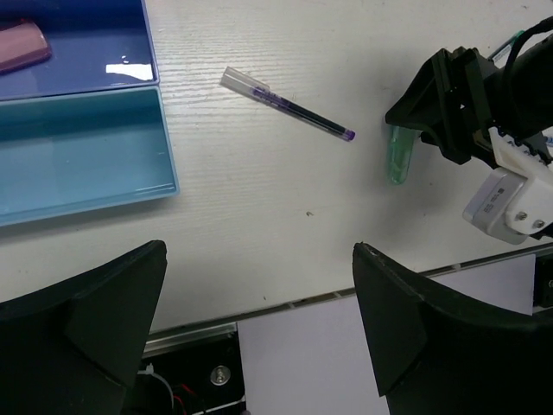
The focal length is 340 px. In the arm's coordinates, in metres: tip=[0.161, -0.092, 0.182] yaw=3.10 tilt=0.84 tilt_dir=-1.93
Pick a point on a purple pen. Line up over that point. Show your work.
Purple pen: pixel (237, 81)
Spot straight below the gripper: (204, 211)
Gap right in the picture ≈ 0.030 m
Gap up in the picture ≈ 0.118 m
Picture right, in the arm's axes = (cos(yaw), sin(yaw)) = (cos(3.10), sin(3.10)) = (-0.999, 0.042)
Picture up, in the arm's axes = (-sin(yaw), cos(yaw)) = (-0.042, -0.999)
Move = gap right × picture right + gap up × picture up = 0.030 × (-0.999, 0.042) + 0.118 × (-0.042, -0.999) = (-0.035, -0.117) m
Target = tip + move = (0.161, -0.092) + (-0.035, -0.117) = (0.126, -0.209) m
Length of the move = √((-0.035)² + (-0.117)²) = 0.122 m
Lined up to begin with (within 0.02 m)? 0.122 ≥ 0.02, so no
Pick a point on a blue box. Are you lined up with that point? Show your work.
Blue box: pixel (92, 150)
Spot straight below the gripper: (204, 211)
Gap right in the picture ≈ -0.091 m
Gap up in the picture ≈ 0.054 m
Picture right, in the arm's axes = (cos(yaw), sin(yaw)) = (cos(3.10), sin(3.10)) = (-0.999, 0.042)
Picture up, in the arm's axes = (-sin(yaw), cos(yaw)) = (-0.042, -0.999)
Move = gap right × picture right + gap up × picture up = -0.091 × (-0.999, 0.042) + 0.054 × (-0.042, -0.999) = (0.089, -0.058) m
Target = tip + move = (0.161, -0.092) + (0.089, -0.058) = (0.250, -0.150) m
Length of the move = √(0.089² + (-0.058)²) = 0.106 m
Lined up (within 0.02 m)? 0.106 ≥ 0.02, so no
